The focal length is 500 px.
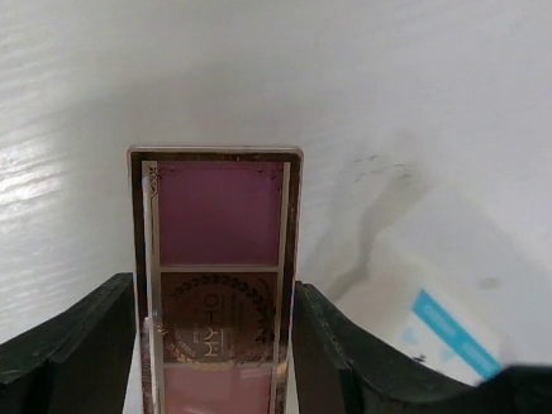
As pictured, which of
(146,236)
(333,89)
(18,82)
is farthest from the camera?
(333,89)

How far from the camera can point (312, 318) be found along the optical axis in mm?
109

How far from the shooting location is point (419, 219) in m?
0.218

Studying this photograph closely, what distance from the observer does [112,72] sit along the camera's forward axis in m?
0.174

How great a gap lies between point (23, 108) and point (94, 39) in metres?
0.034

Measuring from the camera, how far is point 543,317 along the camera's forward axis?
0.826 feet

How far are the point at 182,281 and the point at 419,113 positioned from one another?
0.126 m

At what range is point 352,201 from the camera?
0.210m

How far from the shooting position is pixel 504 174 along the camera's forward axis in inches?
9.02

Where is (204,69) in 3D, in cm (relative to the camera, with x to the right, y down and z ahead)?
(-2.6, -5.0, 18.3)

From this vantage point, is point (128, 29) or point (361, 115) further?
point (361, 115)

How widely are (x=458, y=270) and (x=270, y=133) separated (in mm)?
101

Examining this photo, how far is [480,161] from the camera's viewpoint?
224mm

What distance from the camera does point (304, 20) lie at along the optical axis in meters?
0.190

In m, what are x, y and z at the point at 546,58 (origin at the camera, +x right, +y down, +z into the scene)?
(0.114, -0.062, 0.224)

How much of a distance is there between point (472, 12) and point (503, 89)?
0.114 ft

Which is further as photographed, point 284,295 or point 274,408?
point 284,295

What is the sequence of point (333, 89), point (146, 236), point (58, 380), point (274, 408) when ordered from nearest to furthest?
point (58, 380)
point (274, 408)
point (146, 236)
point (333, 89)

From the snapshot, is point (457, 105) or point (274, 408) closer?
point (274, 408)

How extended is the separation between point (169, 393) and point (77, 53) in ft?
0.386

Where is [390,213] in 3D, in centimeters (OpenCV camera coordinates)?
(4.8, 0.3, 21.5)

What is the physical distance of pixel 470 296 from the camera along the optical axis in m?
0.214

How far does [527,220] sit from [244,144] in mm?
138
